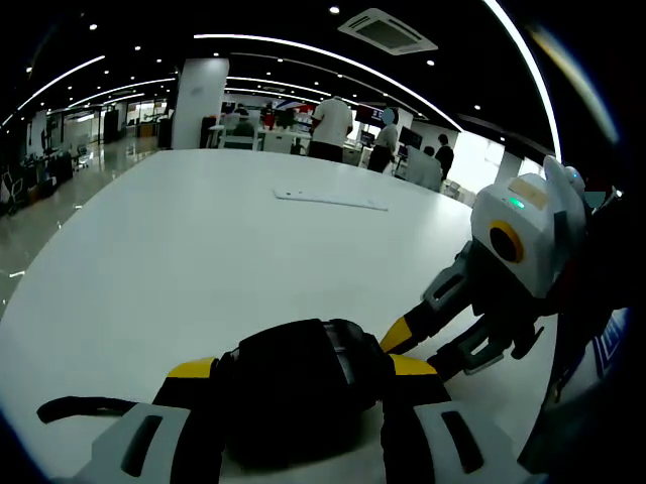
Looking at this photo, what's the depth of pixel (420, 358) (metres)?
In this image, the depth of pixel (420, 358) is roughly 0.174 meters.

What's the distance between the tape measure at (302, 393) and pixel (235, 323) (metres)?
The actual distance between the tape measure at (302, 393) and pixel (235, 323) is close to 0.120 meters.

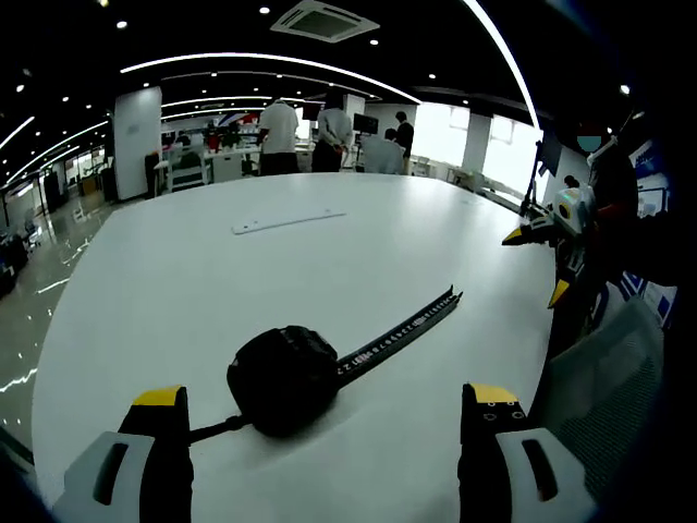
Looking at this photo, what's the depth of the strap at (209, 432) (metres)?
In this image, the depth of the strap at (209, 432) is roughly 0.142 meters.

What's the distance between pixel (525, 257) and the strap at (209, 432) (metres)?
The actual distance between pixel (525, 257) and the strap at (209, 432) is close to 0.825 meters.

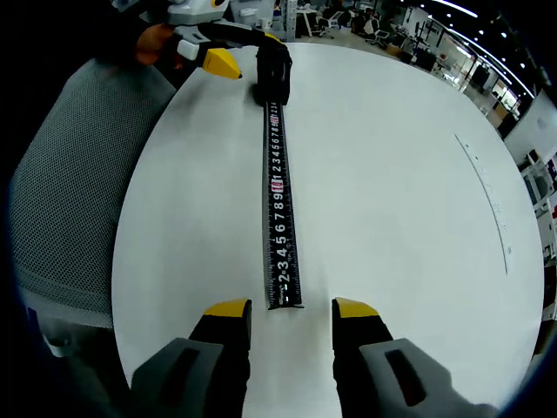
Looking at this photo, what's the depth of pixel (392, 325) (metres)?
In this image, the depth of pixel (392, 325) is roughly 0.123 meters.

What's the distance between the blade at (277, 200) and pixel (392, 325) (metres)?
The actual distance between the blade at (277, 200) and pixel (392, 325) is close to 0.155 meters.

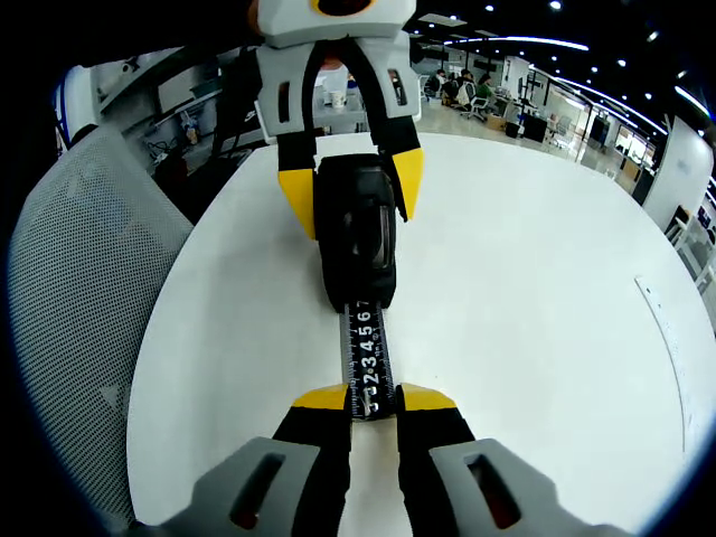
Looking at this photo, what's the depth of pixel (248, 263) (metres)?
In this image, the depth of pixel (248, 263) is roughly 0.193 meters.

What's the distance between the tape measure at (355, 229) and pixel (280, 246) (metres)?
The actual distance between the tape measure at (355, 229) and pixel (280, 246) is close to 0.111 meters.

